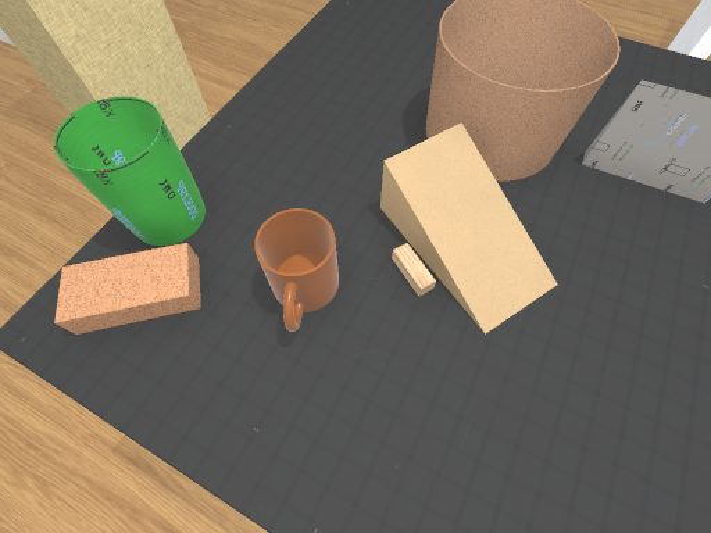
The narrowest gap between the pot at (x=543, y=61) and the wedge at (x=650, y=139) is 0.032 metres.
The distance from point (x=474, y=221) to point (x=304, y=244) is 0.191 metres.
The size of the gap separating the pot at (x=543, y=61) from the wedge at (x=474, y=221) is 0.008 metres.
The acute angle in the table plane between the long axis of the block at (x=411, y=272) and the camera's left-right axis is 60 deg.
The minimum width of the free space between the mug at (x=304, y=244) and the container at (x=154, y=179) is 0.112 metres.
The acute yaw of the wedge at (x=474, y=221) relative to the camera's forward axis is 32 deg.
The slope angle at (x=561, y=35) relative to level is 88 deg.
